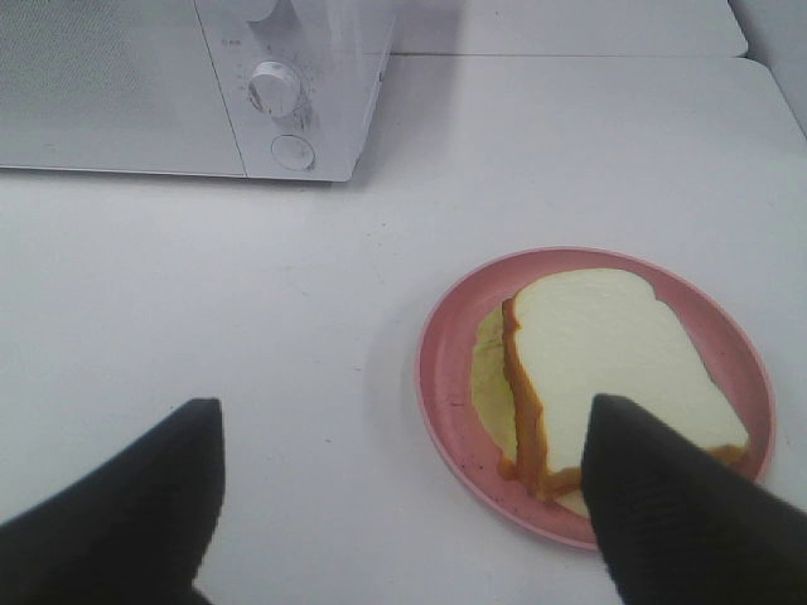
**How far should you strafe to line up with the sandwich at [593, 366]?**
Right 11.3 cm

**Where does the round pink plate at [448, 380] sit, left or right, with respect to the gripper?**
Right

**How far forward, along the gripper's axis, is the round pink plate at [448, 380] from the tips of the jaws?**
25.5 cm

**Tell me the along-axis distance from the gripper's tips to the sandwich at [593, 366].**
21.6 cm

